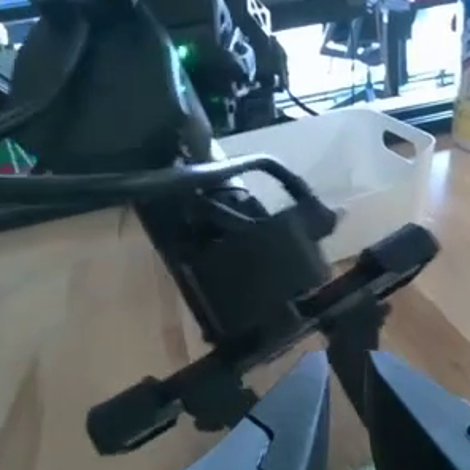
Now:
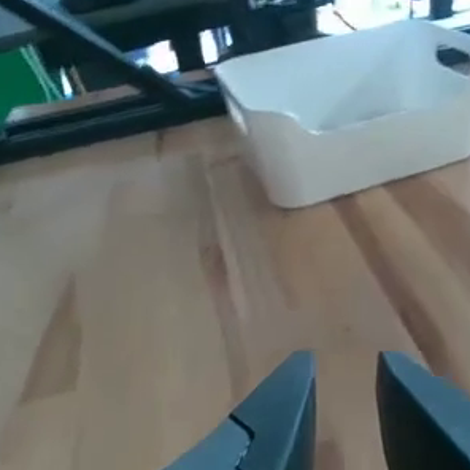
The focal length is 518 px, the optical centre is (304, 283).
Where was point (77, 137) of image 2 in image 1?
[41, 213]
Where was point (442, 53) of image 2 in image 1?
[389, 139]
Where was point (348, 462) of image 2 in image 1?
out of view
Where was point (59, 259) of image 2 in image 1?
[21, 340]
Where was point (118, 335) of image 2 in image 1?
[79, 420]
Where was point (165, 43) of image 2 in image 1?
hidden
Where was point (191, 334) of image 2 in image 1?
hidden
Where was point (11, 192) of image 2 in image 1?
out of view
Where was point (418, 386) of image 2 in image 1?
on the gripper
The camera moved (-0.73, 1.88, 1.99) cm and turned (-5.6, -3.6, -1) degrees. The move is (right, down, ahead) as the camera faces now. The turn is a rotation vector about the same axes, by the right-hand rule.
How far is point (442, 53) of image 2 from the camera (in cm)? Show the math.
Same point in image 1: (389, 139)
Lens distortion: small
Corrected for the turn = (389, 139) rotated by (5.6, 3.6, 1) degrees = (429, 82)
Parallax in y = 82 - 53 = 29 px
Pixels from centre = 82 - 283 = -201 px
Depth = (focal length * move down - pixels from centre * move ahead) / parallax = (518 * 1.88 - (-201) * 1.99) / 29 = (973.84 - (-399.99)) / 29 = 1373.83 / 29 = 47.4 cm
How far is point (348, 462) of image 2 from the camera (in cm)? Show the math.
Same point in image 1: out of view, so can't triangulate
Depth by eye ~ 22.7 cm
